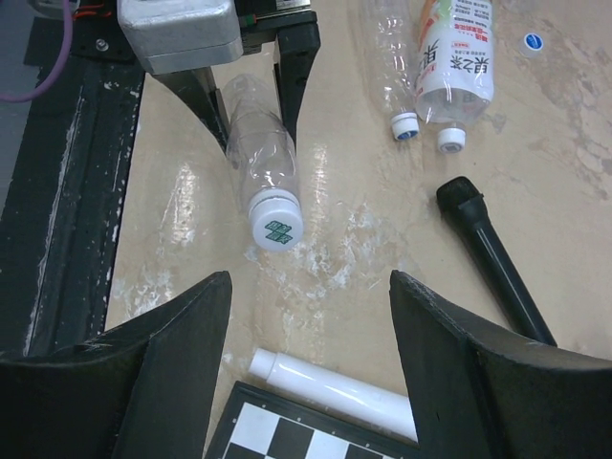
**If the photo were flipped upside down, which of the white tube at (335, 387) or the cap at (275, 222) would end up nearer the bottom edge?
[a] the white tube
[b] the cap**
[b] the cap

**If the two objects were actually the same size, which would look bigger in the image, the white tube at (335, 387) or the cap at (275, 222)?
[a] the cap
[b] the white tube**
[a] the cap

